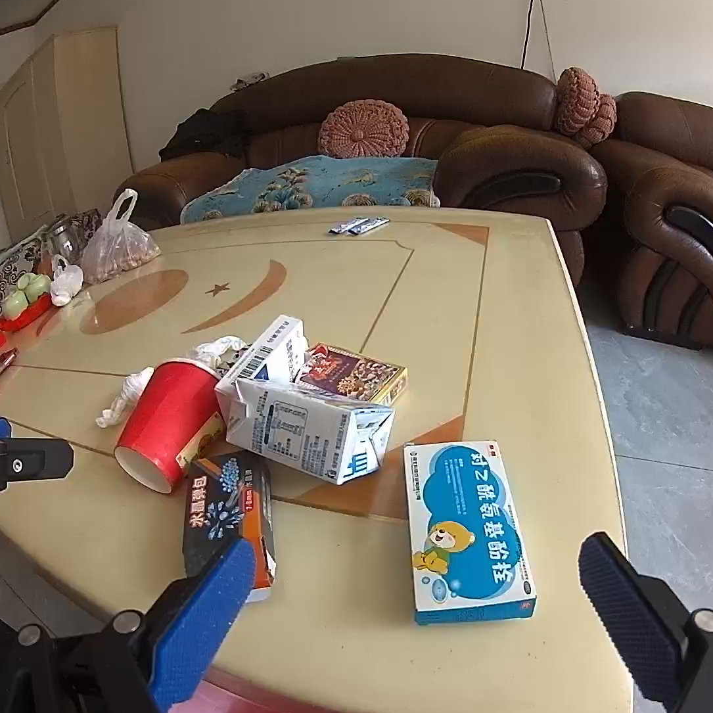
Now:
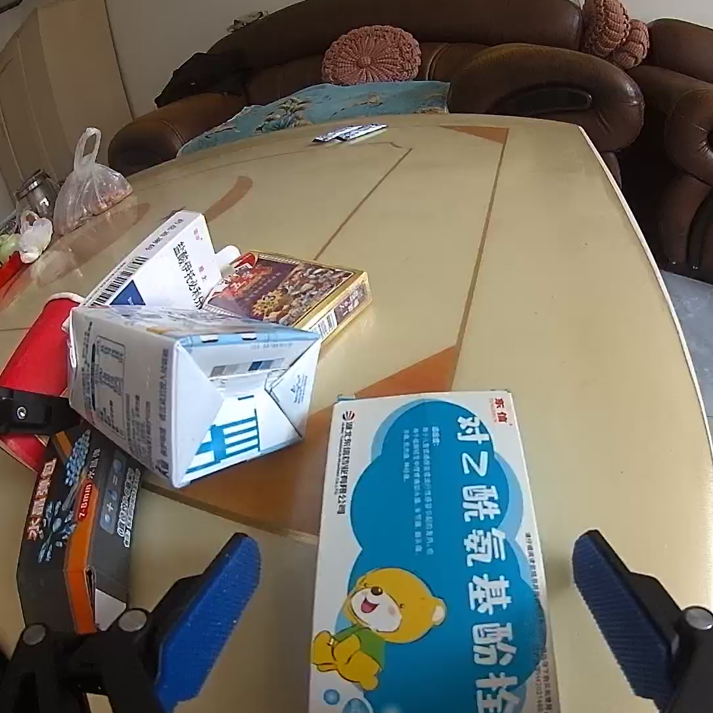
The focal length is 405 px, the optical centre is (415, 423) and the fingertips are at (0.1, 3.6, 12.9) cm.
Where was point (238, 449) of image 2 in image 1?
[359, 468]
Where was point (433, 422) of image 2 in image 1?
[459, 456]
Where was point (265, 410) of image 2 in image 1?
[369, 449]
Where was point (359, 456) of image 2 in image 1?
[423, 473]
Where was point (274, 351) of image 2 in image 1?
[376, 417]
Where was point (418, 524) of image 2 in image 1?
[457, 502]
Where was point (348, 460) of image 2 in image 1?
[417, 475]
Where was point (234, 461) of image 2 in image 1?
[357, 475]
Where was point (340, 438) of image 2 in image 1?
[411, 464]
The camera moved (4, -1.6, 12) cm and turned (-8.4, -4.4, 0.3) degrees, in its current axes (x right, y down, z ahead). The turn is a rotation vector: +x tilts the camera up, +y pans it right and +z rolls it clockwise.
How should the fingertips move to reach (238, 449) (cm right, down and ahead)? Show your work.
In image 1: (359, 468)
Lens distortion: small
Without the rotation = (359, 468) rotated by (8.4, 4.4, -0.3) degrees = (391, 408)
Parallax in x = 391 - 238 = 153 px
Pixels from centre = 391 - 415 = -24 px
Depth = (focal length * move right - pixels from centre * move ahead) / parallax = (405 * 4 - (-24) * 12) / 153 = (1620 - (-288)) / 153 = 1908 / 153 = 12.5 cm
Right of the camera ≈ -5.9 cm
Down from the camera ≈ 0.8 cm
Offset = (right, down, depth) - fingertips = (-5.9, 0.8, 12.5) - (0.1, 3.6, 12.9) = (-6.0, -2.8, -0.4) cm
Is that point where the fingertips would close? no
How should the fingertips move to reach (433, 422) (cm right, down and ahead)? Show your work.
In image 1: (459, 456)
Lens distortion: small
Without the rotation = (459, 456) rotated by (8.4, 4.4, -0.3) degrees = (491, 396)
Parallax in x = 491 - 433 = 58 px
Pixels from centre = 491 - 415 = 76 px
Depth = (focal length * move right - pixels from centre * move ahead) / parallax = (405 * 4 - 76 * 12) / 58 = (1620 - 912) / 58 = 708 / 58 = 12.2 cm
Right of the camera = (x - centre x) * depth / focal length = (433 - 415) * 12.2 / 405 = 0.5 cm
Down from the camera = (y - centre y) * depth / focal length = (422 - 423) * 12.2 / 405 = 0.0 cm
Offset = (right, down, depth) - fingertips = (0.5, 0.0, 12.2) - (0.1, 3.6, 12.9) = (0.4, -3.6, -0.7) cm
Is that point where the fingertips would close? no
